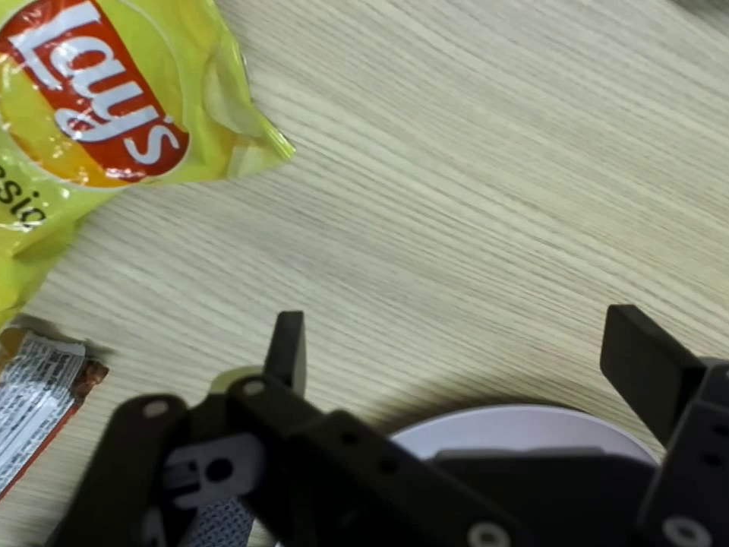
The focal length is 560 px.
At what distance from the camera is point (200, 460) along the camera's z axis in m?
0.11

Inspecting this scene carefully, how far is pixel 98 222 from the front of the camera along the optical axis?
24.1cm

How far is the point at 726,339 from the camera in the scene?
319 millimetres

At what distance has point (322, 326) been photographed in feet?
0.91

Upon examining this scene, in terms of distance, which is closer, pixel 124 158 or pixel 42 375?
pixel 124 158

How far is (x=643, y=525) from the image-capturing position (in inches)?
2.87

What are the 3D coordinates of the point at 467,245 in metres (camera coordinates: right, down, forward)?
(0.050, -0.014, 0.271)

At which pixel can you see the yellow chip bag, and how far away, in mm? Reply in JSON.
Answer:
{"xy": [87, 106], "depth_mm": 165}

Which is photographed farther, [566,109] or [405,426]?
[405,426]

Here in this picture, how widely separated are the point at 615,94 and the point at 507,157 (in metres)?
0.05

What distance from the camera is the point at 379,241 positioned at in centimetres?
26.4

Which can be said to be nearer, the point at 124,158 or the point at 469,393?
the point at 124,158

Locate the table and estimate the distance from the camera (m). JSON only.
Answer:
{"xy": [437, 197], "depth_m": 0.259}

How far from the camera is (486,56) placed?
0.24 meters

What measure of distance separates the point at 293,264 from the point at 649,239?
17.8cm

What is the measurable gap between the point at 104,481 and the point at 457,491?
0.06 m

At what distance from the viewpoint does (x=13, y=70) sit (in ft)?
0.51

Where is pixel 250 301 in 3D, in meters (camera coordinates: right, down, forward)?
(-0.055, 0.014, 0.267)

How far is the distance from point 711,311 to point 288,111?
0.25 meters
